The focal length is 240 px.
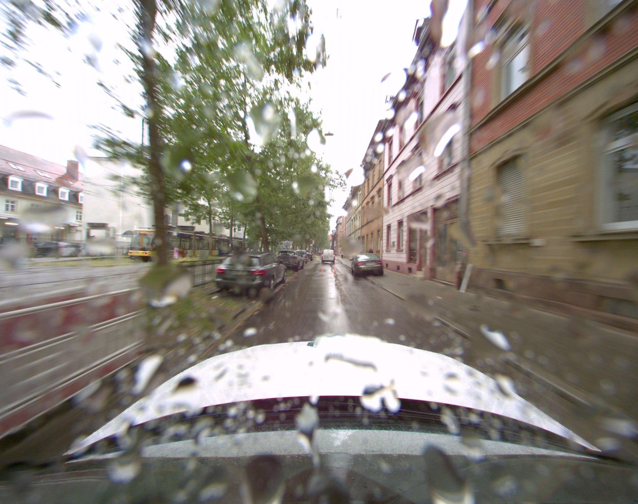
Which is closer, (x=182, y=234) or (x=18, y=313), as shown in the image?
(x=18, y=313)

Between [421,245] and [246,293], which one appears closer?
[246,293]

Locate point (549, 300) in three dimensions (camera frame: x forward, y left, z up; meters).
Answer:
(5.17, -4.88, -1.06)

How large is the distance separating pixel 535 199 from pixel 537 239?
0.94 meters

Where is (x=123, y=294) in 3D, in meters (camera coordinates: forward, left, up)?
(2.85, 2.39, -0.52)

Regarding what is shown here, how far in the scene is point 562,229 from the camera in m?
5.03

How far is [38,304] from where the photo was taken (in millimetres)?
2114

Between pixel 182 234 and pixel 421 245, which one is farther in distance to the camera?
pixel 182 234

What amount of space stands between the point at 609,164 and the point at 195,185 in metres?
8.80

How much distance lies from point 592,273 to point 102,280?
7.63 metres

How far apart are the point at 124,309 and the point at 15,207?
6220 centimetres

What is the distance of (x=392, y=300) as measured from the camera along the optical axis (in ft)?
24.3

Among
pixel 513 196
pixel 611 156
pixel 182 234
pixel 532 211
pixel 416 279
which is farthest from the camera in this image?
pixel 182 234

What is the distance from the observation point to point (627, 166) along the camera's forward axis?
5.40m

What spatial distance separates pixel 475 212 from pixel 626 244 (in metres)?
4.07

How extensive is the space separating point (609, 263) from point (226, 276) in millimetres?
8662

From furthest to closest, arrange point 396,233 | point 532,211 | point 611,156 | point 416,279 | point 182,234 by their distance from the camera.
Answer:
point 182,234 → point 396,233 → point 416,279 → point 532,211 → point 611,156

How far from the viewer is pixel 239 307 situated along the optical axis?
23.8ft

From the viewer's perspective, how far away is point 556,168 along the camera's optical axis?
5.17 m

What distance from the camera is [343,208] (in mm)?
64339

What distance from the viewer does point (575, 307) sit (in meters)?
4.65

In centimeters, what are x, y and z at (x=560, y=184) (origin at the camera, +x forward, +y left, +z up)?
(508, -504, 138)

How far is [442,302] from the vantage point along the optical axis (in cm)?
668
